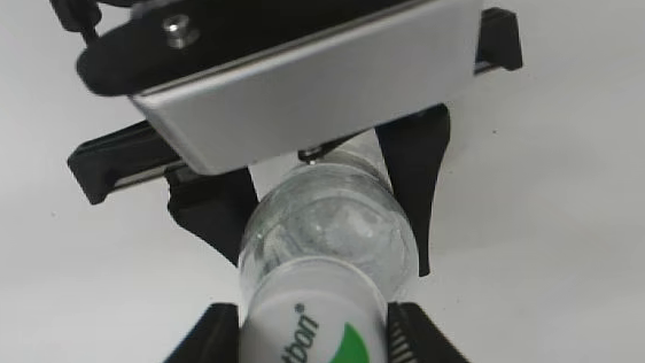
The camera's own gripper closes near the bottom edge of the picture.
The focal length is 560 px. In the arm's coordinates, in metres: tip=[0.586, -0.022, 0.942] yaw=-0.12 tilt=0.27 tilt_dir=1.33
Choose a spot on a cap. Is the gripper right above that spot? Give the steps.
Cap: pixel (311, 361)
Spot straight below the gripper: (314, 345)
Gap right in the picture ≈ -0.001 m
Gap up in the picture ≈ -0.001 m
Picture right, in the arm's axes = (cos(yaw), sin(yaw)) = (cos(-0.12), sin(-0.12)) = (0.993, -0.120)
Picture up, in the arm's axes = (-sin(yaw), cos(yaw)) = (0.120, 0.993)
Move = gap right · picture right + gap up · picture up = -0.001 · (0.993, -0.120) + (-0.001) · (0.120, 0.993) = (-0.001, -0.001) m
Target = tip + move = (0.586, -0.022) + (-0.001, -0.001) = (0.585, -0.023) m
Length of the move = √((-0.001)² + (-0.001)²) = 0.001 m
Lined up (within 0.02 m)? 0.001 < 0.02, so yes
